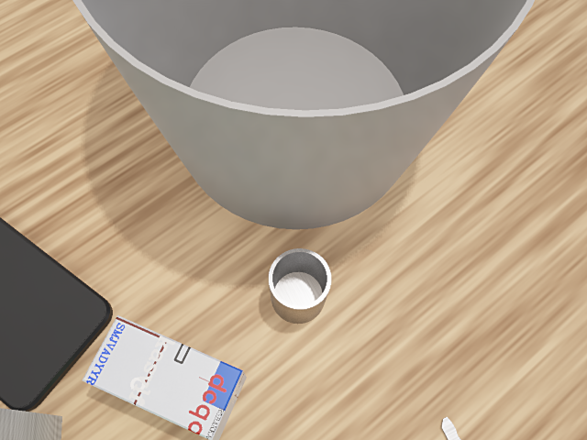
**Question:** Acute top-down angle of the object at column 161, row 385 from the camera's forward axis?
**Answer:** 69 degrees

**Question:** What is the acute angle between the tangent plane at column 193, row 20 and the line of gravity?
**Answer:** 8 degrees

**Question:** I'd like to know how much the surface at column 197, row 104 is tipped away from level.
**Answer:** 84 degrees

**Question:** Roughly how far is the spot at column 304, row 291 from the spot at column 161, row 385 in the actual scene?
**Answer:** 0.089 meters

